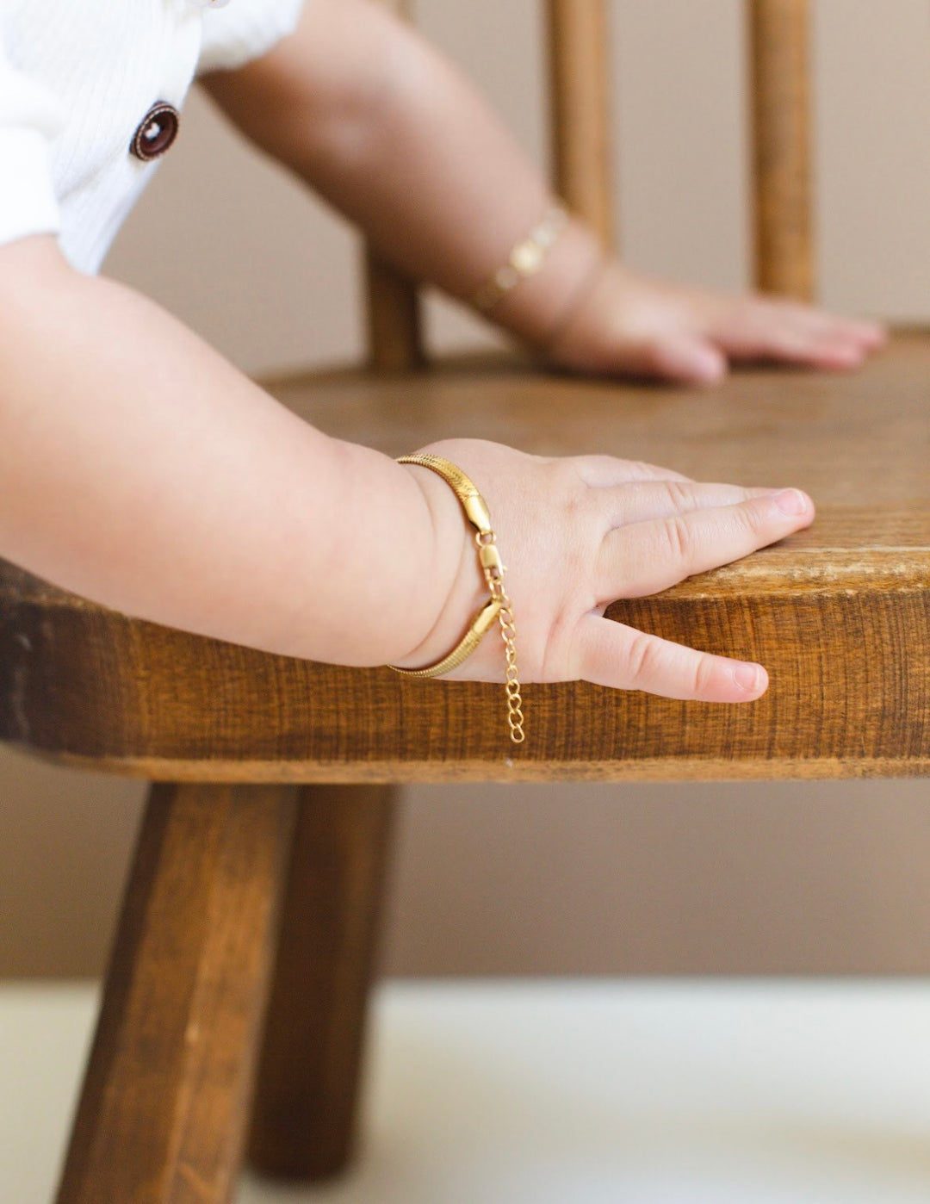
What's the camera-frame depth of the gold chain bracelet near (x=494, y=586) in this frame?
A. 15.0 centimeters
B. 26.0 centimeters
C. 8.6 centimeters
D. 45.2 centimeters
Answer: D.
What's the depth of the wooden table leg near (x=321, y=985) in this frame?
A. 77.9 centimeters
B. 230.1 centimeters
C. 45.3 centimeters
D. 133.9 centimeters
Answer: A.
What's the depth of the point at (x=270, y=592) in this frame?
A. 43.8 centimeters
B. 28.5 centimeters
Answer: A.
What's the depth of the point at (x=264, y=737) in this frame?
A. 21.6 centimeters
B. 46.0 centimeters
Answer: B.
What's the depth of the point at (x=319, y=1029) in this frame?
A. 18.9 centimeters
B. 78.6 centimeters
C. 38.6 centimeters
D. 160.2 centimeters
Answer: B.
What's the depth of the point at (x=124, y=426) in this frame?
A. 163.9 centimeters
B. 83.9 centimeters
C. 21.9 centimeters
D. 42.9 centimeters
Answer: D.
